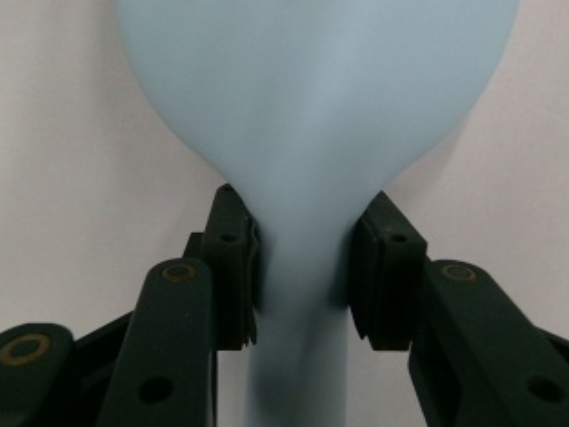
Q: What is the Euclidean distance between the brush @ (315, 106) and the spot at (120, 122)? No need to be exact.
A: 6 cm.
Q: please estimate depth for the spot at (479, 73)
No need to be exact.
A: 7 cm.
Q: Estimate the real-world distance between the spot at (559, 168) and the spot at (522, 55). No need to be exact.
A: 3 cm.
Q: Would you say the spot at (120, 122) sits under 20 cm away from the camera? Answer yes or no.
A: Yes.
Q: What's the z-distance of the spot at (559, 168) from the camera? No need to be exact.
A: 11 cm.
Q: Depth to the brush @ (315, 106), please. No need to be exact.
A: 7 cm.
